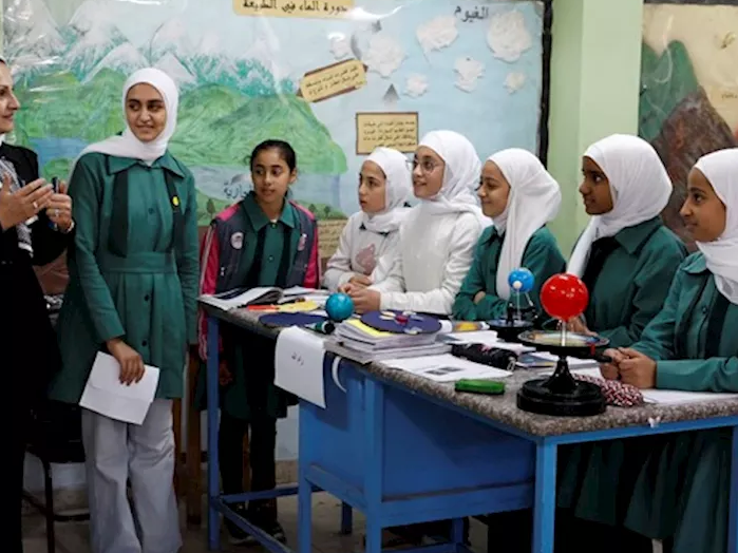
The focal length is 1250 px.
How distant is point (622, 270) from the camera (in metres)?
3.19

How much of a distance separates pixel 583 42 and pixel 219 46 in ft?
4.81

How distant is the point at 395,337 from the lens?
10.1 feet

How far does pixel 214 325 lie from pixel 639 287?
4.73 feet

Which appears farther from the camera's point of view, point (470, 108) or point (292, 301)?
point (470, 108)

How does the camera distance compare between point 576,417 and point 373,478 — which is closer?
point 576,417

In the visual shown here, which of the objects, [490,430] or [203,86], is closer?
[490,430]

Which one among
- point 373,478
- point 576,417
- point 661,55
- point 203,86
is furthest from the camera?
point 661,55

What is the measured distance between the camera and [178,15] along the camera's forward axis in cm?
456

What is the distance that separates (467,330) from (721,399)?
95 cm

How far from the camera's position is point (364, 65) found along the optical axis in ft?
16.0

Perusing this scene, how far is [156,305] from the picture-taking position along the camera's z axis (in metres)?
3.69

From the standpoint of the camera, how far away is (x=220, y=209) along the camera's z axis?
4.69 metres

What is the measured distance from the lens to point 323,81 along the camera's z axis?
4812 mm

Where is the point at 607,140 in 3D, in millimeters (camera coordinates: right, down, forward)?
(608, -345, 3249)

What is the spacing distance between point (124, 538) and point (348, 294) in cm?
100

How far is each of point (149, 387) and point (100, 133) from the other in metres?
1.23

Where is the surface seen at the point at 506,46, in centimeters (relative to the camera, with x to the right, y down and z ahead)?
(55, -93, 515)

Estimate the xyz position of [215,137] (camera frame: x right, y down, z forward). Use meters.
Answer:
(-0.57, -0.52, 4.64)

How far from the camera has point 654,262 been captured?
314cm

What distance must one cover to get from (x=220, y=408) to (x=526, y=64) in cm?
203

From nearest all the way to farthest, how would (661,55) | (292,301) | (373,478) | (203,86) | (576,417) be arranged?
(576,417), (373,478), (292,301), (203,86), (661,55)

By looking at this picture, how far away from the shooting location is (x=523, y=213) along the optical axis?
3601 mm
